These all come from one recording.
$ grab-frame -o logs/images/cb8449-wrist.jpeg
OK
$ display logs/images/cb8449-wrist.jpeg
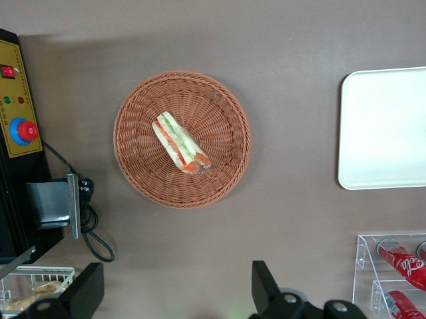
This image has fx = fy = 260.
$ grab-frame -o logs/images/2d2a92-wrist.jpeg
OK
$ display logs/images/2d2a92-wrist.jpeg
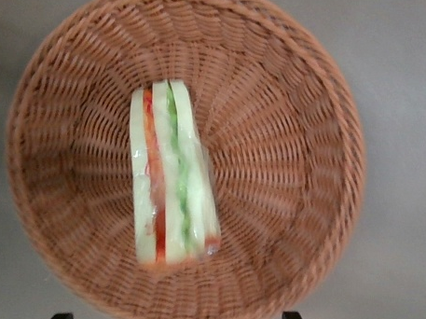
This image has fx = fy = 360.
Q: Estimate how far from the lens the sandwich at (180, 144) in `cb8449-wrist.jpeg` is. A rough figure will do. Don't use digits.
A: Fifty-three centimetres.
